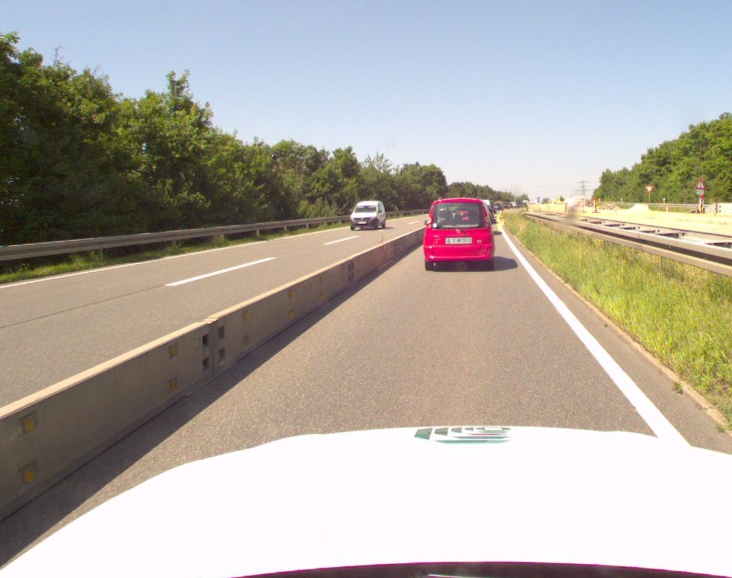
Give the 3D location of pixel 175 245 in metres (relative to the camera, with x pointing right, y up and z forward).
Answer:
(-6.44, 1.60, 21.85)

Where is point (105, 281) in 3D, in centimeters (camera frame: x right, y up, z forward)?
(-541, 26, 1370)

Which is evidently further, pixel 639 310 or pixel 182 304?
pixel 182 304

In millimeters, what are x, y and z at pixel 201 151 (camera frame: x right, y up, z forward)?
(-6868, 5924, 26173)

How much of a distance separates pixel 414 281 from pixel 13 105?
14.6 m

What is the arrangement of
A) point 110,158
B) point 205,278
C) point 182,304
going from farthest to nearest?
point 110,158
point 205,278
point 182,304

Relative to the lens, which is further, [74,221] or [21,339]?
[74,221]

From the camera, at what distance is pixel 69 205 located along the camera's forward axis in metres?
19.5

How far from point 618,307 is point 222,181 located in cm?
2640

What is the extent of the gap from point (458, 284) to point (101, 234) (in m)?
14.5

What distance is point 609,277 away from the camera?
28.8 ft

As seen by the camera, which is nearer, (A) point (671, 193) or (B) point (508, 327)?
(B) point (508, 327)

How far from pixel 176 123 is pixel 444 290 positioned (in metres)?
22.9

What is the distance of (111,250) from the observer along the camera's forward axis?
20.8 m

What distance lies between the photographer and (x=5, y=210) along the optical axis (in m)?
18.3

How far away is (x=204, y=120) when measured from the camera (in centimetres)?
3086

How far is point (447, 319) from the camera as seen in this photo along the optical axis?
7.82 meters

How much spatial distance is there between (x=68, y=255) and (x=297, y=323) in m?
14.1

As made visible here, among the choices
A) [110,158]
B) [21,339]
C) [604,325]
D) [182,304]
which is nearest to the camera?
[604,325]

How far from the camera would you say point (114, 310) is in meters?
9.58

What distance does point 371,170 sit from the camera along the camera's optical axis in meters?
72.6

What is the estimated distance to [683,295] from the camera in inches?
248

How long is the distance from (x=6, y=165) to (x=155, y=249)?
21.7ft
